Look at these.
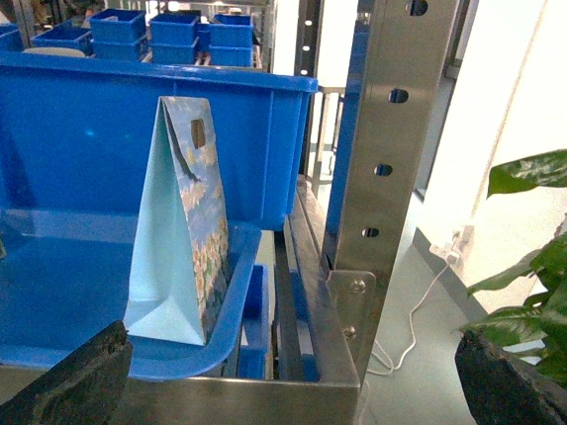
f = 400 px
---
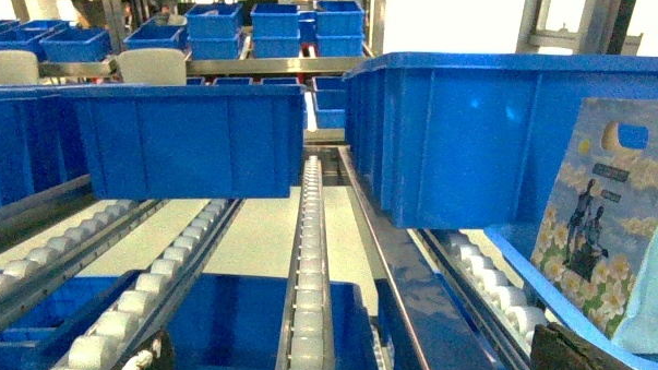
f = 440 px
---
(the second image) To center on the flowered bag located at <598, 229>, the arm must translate right.
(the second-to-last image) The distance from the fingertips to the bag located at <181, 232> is 155 millimeters.
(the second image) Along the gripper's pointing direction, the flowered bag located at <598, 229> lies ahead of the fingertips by 181 millimeters.
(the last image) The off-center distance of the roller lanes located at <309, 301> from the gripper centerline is 15 millimeters left.
